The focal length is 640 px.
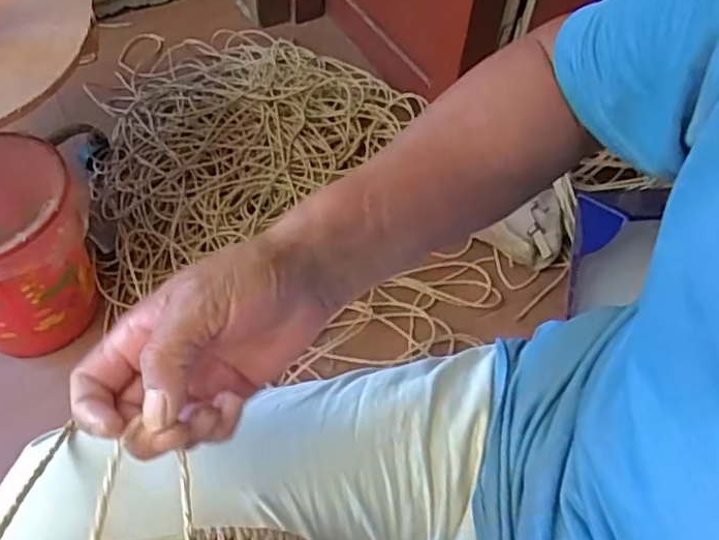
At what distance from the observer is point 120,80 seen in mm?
1319

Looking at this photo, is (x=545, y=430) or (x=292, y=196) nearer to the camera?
(x=545, y=430)

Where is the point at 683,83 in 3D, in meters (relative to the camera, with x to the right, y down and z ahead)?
(0.159, -0.093, 0.346)

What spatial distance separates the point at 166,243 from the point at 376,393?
2.218ft

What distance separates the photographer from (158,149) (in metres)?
1.13

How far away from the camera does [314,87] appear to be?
4.055 ft

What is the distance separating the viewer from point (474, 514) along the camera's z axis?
0.40 meters

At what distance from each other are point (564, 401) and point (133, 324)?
0.26 metres

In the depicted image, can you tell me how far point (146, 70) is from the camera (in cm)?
134.2

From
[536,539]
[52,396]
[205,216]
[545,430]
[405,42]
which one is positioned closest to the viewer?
[536,539]

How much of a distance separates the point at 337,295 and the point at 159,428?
0.13 m

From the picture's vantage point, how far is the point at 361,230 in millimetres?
368

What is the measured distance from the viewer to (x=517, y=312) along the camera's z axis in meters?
1.04

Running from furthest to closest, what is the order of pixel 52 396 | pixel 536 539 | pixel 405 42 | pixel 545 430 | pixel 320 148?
pixel 405 42 → pixel 320 148 → pixel 52 396 → pixel 545 430 → pixel 536 539

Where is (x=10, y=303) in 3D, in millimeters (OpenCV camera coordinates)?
(-472, 46, 816)

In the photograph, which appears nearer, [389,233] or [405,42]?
[389,233]

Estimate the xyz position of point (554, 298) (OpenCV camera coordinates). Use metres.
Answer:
(0.293, 0.043, 1.048)

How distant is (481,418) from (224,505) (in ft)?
0.57

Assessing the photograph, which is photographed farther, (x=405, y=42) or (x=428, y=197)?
(x=405, y=42)

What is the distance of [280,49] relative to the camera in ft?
4.39

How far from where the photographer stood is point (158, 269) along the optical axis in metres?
1.00

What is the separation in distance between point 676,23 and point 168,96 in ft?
3.45

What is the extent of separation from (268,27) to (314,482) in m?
1.27
